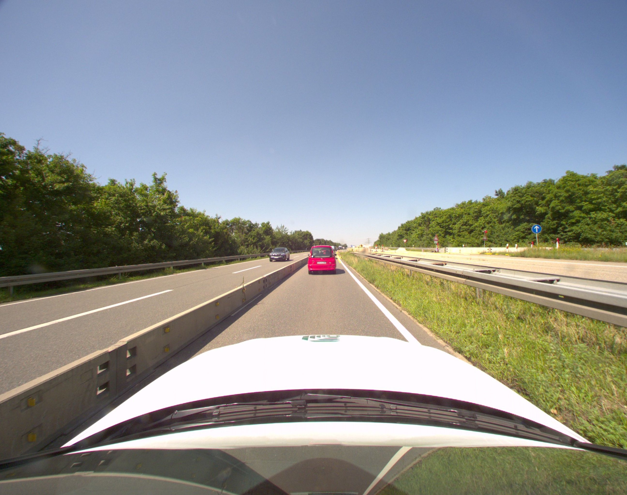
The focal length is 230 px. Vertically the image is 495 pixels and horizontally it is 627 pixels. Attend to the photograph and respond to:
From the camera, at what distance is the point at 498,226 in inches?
1420

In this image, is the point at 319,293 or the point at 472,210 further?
the point at 472,210

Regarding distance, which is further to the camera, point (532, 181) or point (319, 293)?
point (532, 181)

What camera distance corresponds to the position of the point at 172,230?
20.2 meters

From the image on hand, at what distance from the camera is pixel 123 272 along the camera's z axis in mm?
11833

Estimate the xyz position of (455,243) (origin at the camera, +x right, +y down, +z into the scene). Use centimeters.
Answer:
(2933, -51, 5006)

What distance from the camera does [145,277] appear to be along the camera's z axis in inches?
510

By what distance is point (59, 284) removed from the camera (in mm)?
10424

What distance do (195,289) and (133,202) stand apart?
12565 millimetres

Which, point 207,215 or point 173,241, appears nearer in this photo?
point 173,241

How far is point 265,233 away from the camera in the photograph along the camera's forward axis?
5652 cm

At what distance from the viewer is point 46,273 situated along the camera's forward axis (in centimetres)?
999

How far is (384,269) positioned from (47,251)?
603 inches

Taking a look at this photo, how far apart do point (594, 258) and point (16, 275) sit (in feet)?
92.1

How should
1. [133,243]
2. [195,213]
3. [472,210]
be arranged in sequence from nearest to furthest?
[133,243]
[195,213]
[472,210]

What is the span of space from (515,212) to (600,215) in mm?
9487

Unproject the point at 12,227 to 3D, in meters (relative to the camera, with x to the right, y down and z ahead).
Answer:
(-13.25, -0.82, 10.19)

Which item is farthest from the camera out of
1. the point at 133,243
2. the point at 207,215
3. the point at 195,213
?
the point at 207,215

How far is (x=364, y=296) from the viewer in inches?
285

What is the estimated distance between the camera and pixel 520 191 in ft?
110

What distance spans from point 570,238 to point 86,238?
153ft

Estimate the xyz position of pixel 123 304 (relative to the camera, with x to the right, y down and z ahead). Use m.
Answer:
(-5.45, 1.62, 6.58)

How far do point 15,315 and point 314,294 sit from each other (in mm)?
7617
